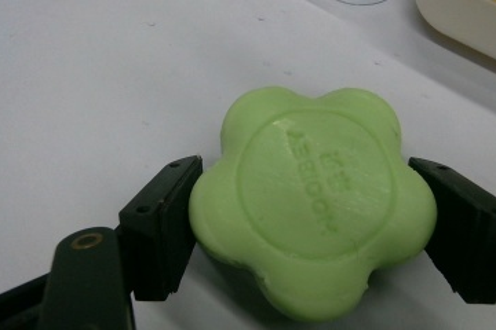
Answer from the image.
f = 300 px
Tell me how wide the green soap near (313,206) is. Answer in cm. approximately 5.8 cm
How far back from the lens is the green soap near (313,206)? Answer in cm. approximately 7.1 cm
